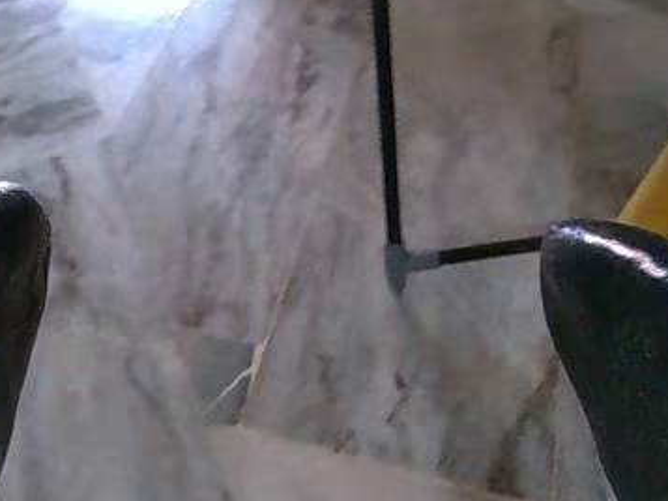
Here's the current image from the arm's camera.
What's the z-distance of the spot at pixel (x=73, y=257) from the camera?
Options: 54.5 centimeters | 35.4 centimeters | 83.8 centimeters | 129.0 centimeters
83.8 centimeters
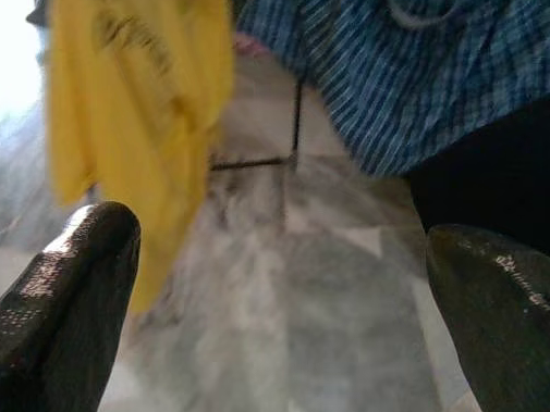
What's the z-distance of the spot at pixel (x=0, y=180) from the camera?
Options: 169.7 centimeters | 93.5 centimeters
93.5 centimeters
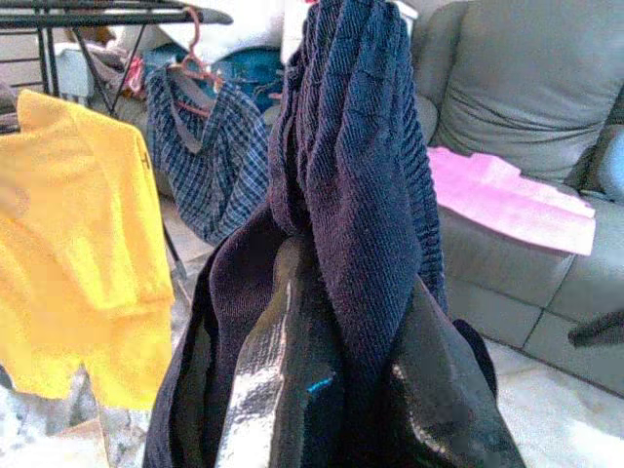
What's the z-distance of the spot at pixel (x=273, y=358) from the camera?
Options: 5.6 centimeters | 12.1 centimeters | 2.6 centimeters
5.6 centimeters
